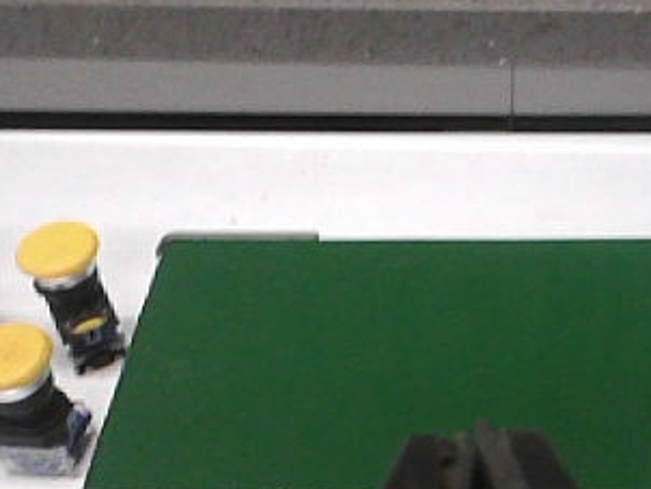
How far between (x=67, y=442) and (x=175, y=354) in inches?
2.93

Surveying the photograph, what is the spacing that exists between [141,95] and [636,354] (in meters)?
0.393

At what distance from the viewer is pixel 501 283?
487mm

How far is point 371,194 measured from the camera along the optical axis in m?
0.647

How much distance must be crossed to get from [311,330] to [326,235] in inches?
6.00

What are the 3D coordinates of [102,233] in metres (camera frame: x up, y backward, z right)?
(0.006, -0.646, -0.129)

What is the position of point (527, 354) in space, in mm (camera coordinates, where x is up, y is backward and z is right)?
(-48, -454, 88)

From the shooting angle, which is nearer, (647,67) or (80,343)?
(80,343)

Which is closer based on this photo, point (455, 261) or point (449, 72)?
point (455, 261)

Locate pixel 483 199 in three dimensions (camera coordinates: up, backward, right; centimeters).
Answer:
(2.8, -63.5, 9.6)

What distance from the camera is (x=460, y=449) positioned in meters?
0.111

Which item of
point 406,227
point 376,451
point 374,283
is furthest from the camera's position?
point 406,227

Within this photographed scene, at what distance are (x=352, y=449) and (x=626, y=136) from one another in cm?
33.6

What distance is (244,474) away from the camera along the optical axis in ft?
1.394

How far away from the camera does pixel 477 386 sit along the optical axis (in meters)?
0.444

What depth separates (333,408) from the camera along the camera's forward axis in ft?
1.460

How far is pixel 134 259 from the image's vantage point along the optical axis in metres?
0.627

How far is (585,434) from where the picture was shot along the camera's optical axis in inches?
16.48

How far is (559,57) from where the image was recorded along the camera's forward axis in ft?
2.095

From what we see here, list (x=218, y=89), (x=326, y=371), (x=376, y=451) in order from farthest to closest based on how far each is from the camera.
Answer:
(x=218, y=89), (x=326, y=371), (x=376, y=451)

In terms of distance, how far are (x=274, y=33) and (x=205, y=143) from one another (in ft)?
0.299

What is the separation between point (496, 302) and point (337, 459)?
0.356 feet

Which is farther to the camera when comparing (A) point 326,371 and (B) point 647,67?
(B) point 647,67
